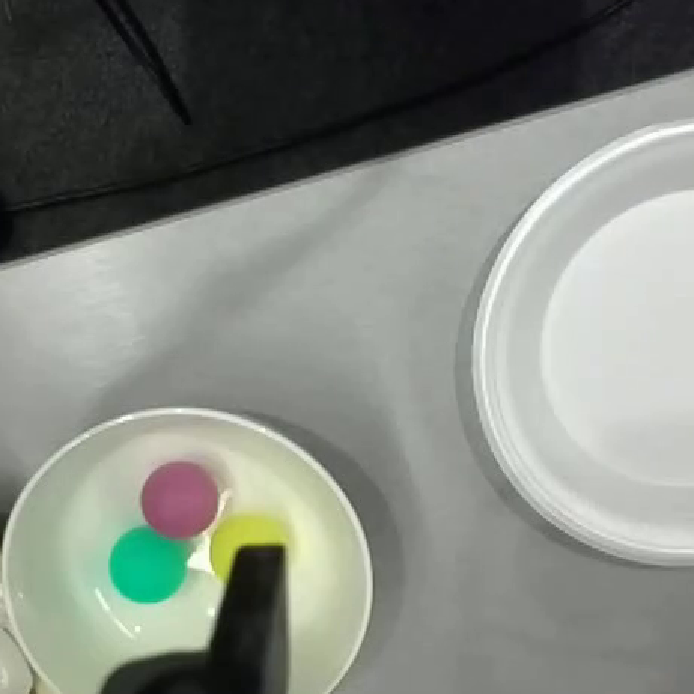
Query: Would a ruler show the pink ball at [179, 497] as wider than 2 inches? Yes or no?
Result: No
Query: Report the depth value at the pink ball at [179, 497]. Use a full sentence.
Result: The range from the camera to the pink ball at [179, 497] is 54.5 centimetres.
